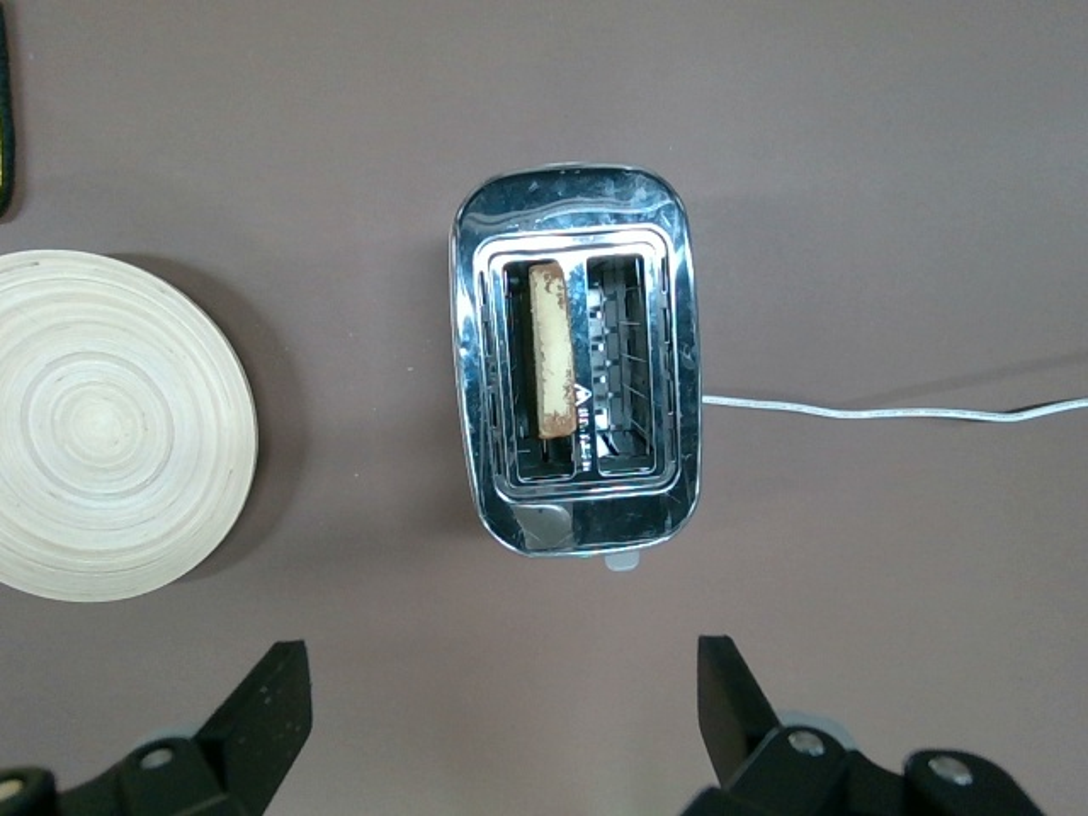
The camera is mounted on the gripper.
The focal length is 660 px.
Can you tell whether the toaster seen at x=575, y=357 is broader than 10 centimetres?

yes

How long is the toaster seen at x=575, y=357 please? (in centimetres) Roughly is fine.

It measures roughly 25 centimetres.

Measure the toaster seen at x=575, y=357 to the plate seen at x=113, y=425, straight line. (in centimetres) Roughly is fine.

Looks like 44 centimetres.

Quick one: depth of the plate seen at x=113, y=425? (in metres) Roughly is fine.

It's roughly 0.58 metres from the lens.

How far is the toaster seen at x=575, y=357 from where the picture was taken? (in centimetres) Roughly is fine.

Looks like 41 centimetres.

